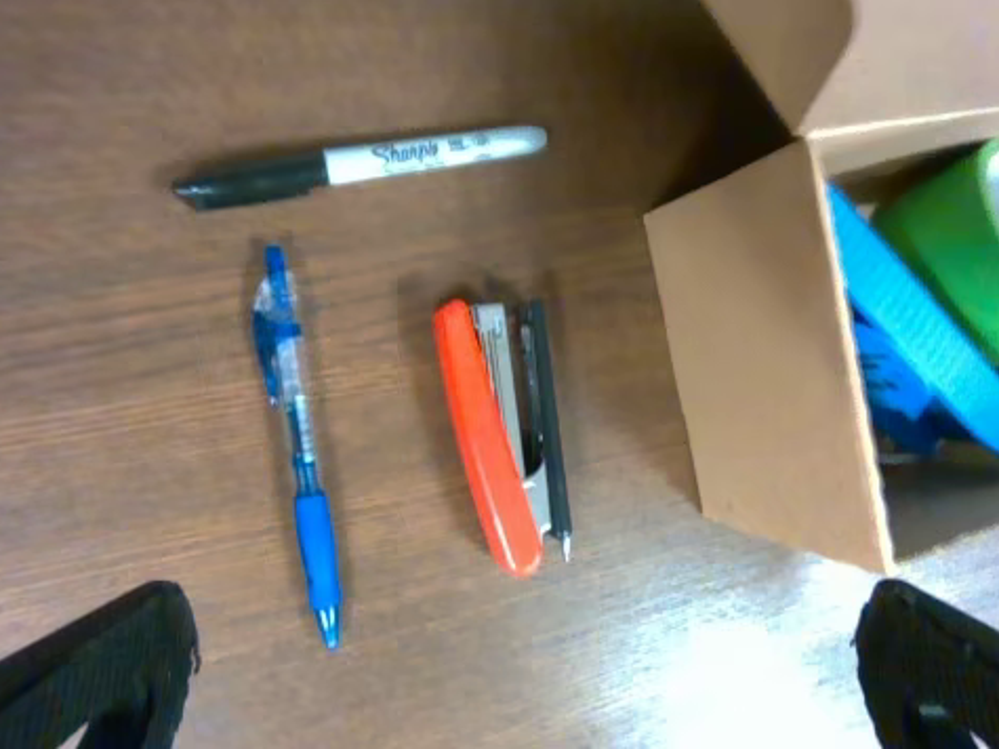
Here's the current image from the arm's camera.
Q: Grasp planning: width of the orange stapler near (497, 388), in millimeters? No need to be exact. Reply in plain English.
A: Somewhere near 38 mm.
Q: wondering how long the orange stapler near (497, 388) is
[millimeters] No need to be exact. Reply in plain English.
A: I'd say 102 mm.
Q: What's the range from the camera to the black-capped marker pen near (272, 179), in millimeters? No need to be exact. Reply in plain English.
A: I'd estimate 237 mm.
Q: Let me check the distance from the black-capped marker pen near (272, 179) to the orange stapler near (497, 388). [millimeters] No need to be exact. Reply in plain English.
A: I'd say 108 mm.
